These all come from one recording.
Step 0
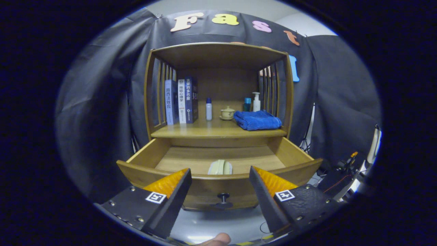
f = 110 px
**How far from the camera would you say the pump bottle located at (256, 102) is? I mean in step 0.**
622 millimeters

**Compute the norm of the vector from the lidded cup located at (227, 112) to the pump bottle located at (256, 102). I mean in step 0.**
196 millimeters

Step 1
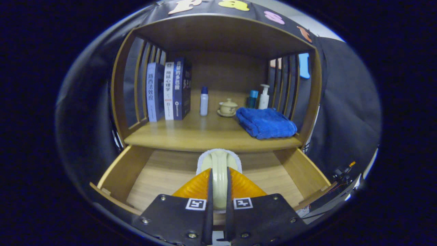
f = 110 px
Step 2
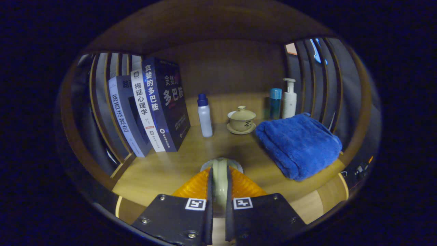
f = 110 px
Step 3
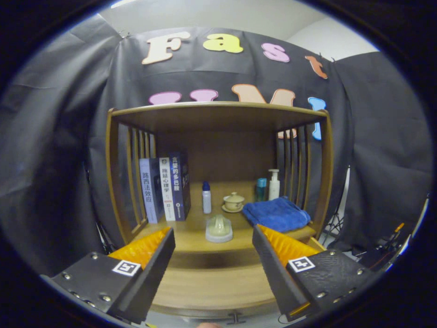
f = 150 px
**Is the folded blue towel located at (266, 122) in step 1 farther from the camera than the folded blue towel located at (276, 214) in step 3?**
No

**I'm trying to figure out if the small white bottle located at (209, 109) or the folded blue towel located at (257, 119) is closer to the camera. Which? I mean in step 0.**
The folded blue towel

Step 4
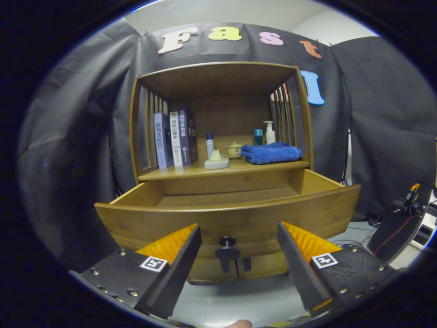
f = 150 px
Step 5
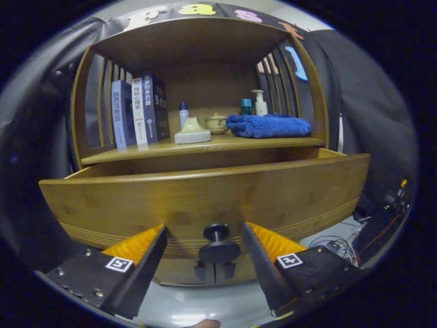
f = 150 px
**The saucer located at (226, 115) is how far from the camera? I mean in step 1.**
463 millimeters

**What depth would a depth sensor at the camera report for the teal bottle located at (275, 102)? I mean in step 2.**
312 millimeters

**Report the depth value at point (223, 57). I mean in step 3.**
604 millimeters

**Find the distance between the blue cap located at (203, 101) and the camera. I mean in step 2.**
262 millimeters

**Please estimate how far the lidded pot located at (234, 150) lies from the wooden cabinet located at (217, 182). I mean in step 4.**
184 millimeters

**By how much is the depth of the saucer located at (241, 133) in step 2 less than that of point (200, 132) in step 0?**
110 millimeters

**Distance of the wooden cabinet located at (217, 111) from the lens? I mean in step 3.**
333 millimeters

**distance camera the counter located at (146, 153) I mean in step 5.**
234 millimeters

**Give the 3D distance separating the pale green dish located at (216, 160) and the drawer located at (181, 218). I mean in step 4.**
277 millimeters

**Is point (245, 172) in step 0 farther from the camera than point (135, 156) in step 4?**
No

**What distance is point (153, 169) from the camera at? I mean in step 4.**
524 millimeters

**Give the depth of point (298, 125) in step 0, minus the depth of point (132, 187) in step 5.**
712 millimeters

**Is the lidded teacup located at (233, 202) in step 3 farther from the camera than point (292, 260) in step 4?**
Yes

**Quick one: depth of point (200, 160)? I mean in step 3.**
640 millimeters

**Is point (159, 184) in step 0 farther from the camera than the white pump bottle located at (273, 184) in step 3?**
No

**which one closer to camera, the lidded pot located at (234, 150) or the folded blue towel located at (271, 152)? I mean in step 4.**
The folded blue towel

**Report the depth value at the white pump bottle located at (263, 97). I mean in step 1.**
483 millimeters

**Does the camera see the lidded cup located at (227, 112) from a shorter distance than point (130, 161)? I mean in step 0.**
No

